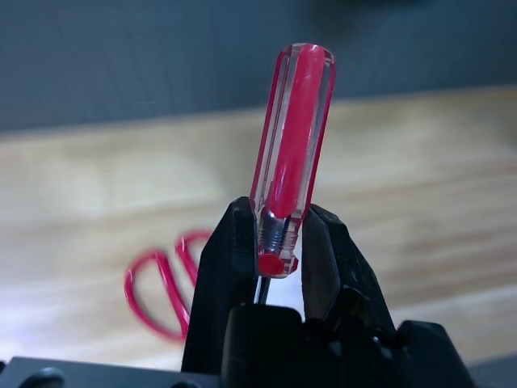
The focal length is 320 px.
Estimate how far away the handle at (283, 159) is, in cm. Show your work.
Physical span ≈ 2.4 cm
Edges: (258, 155), (317, 166)
Span in the image = √((317 − 258)² + (166 − 155)²) = 60 px
Depth = focal length × physical span ÷ span in the image = 320 × 2.4 ÷ 60 = 12.8 cm
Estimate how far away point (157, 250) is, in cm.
30.8
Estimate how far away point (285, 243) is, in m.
0.124
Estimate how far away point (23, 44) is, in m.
0.234
